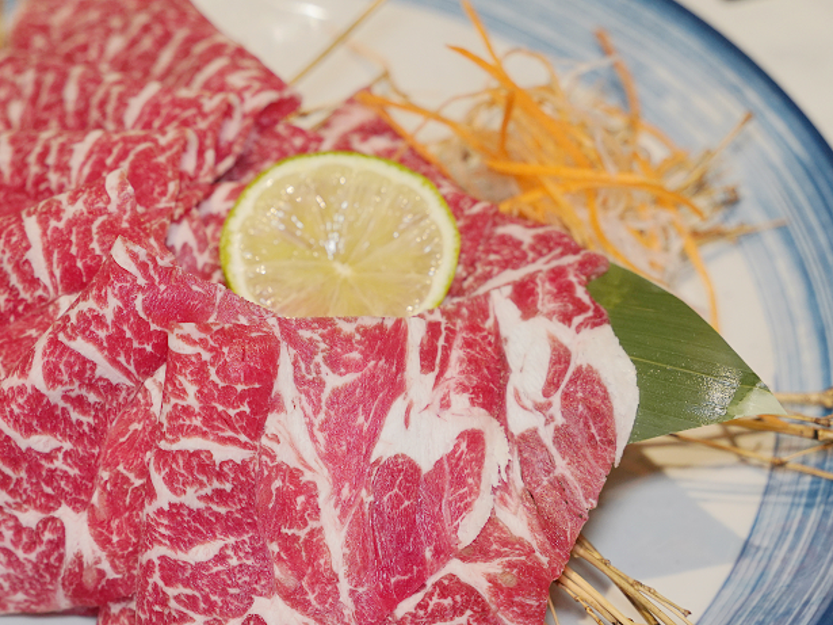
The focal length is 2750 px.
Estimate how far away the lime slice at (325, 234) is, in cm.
59.3
